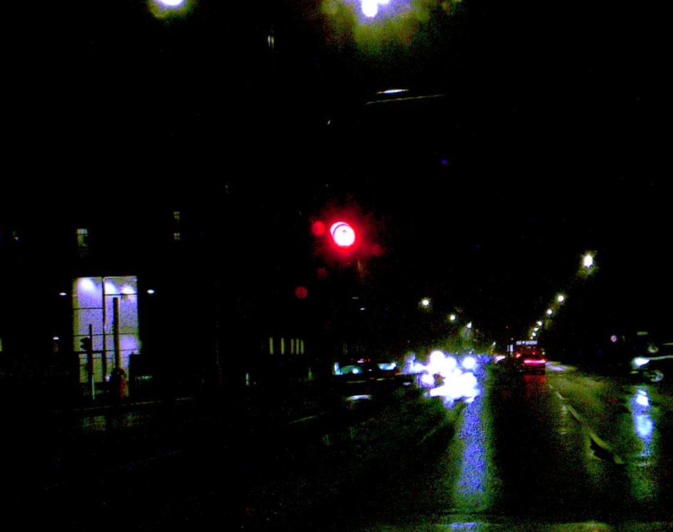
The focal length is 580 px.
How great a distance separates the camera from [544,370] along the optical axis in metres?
41.0

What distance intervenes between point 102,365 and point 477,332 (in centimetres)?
2297

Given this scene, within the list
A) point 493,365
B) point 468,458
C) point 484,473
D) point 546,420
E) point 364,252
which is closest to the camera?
point 484,473

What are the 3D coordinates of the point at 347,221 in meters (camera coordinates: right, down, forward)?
(0.23, -0.67, 9.42)

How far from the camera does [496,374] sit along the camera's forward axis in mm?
40280

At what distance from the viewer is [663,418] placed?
11.4m

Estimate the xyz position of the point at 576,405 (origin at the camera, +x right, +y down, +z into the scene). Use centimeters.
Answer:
(674, 383, 1543)

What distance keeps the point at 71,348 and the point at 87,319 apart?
5.02 ft

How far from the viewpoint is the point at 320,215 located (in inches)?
375

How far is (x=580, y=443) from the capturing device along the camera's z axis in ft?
29.7

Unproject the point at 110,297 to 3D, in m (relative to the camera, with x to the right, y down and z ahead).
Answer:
(-10.28, 1.75, 33.07)

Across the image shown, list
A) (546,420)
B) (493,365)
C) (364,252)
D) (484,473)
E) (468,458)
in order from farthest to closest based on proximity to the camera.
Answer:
(493,365)
(546,420)
(364,252)
(468,458)
(484,473)

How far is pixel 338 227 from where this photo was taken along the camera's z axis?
9323 millimetres

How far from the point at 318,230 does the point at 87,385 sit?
25.2 m

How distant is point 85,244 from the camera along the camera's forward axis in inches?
2000

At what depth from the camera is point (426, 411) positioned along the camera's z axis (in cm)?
1337

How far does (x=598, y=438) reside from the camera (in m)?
9.57

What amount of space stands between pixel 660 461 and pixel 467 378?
34.4 meters

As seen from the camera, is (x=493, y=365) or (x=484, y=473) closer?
(x=484, y=473)

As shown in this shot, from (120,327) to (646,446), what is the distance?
2879 cm

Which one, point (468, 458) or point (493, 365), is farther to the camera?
point (493, 365)

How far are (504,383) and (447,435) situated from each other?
1219 inches
